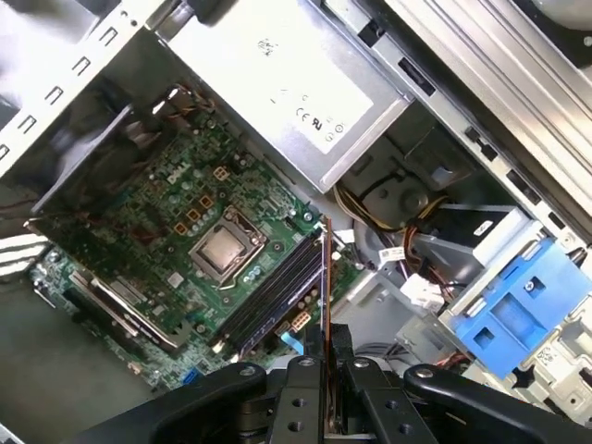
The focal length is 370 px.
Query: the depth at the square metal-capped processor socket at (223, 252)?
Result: Roughly 363 millimetres from the viewpoint.
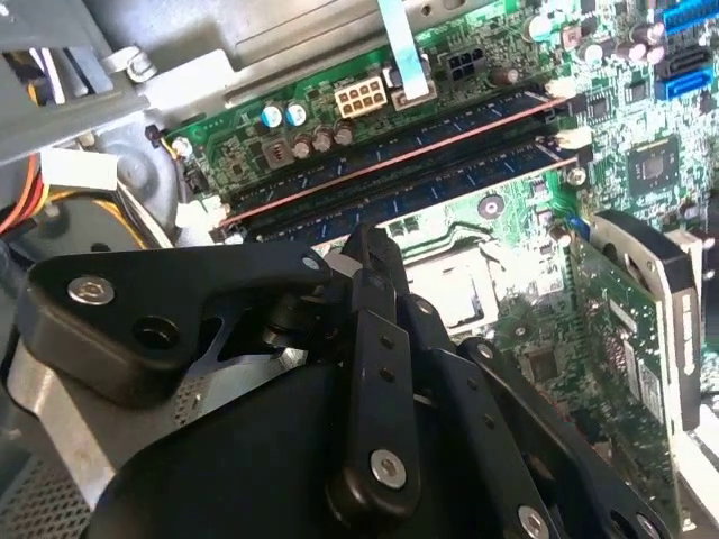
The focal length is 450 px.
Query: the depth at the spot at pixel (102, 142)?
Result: Roughly 199 millimetres from the viewpoint.
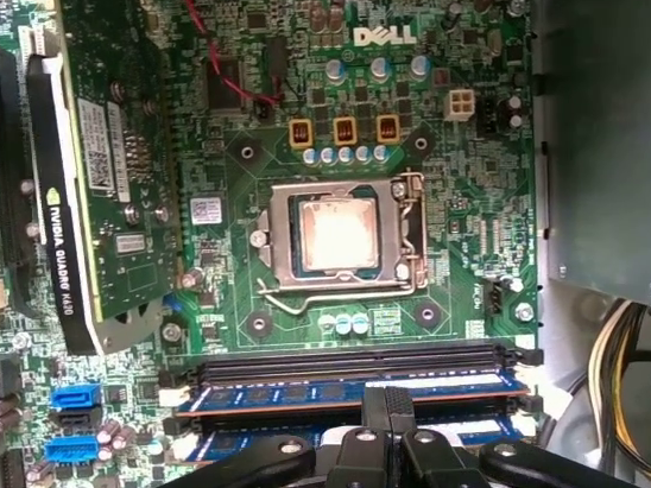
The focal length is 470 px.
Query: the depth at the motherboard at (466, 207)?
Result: Roughly 204 millimetres from the viewpoint.
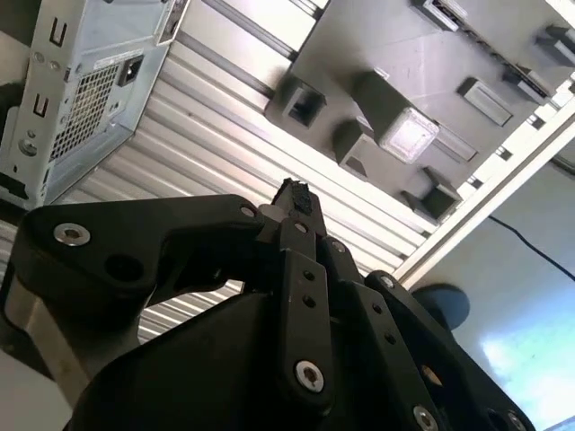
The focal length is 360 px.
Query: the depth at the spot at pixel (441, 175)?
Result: Roughly 369 millimetres from the viewpoint.
